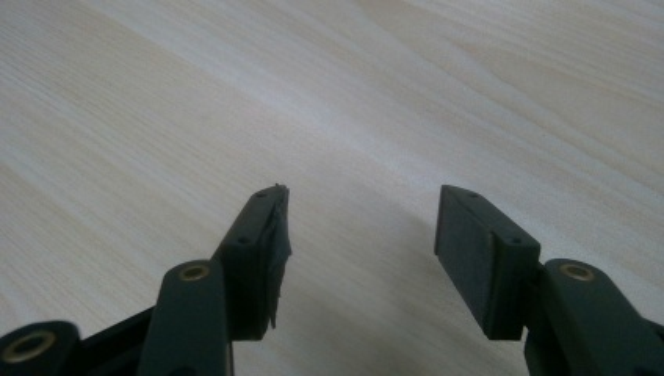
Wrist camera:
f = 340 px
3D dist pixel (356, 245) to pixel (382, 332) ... 33 millimetres
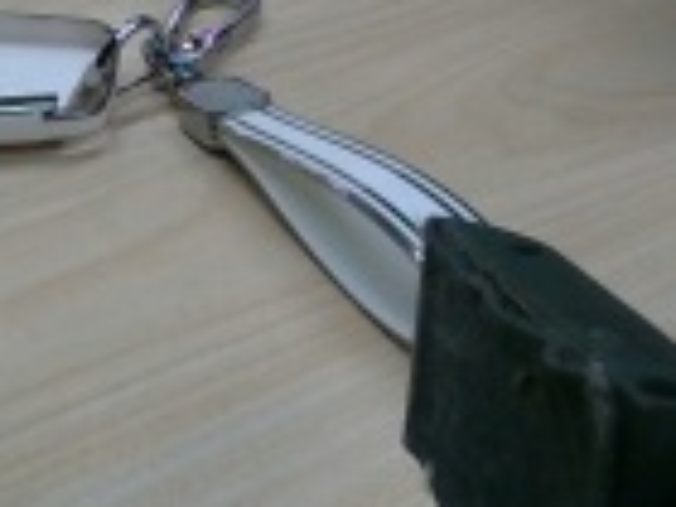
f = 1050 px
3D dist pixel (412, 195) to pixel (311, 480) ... 51 millimetres
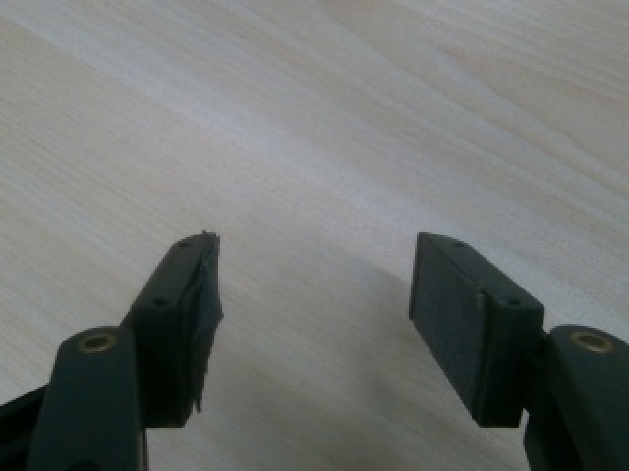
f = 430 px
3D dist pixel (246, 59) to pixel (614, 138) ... 119 millimetres
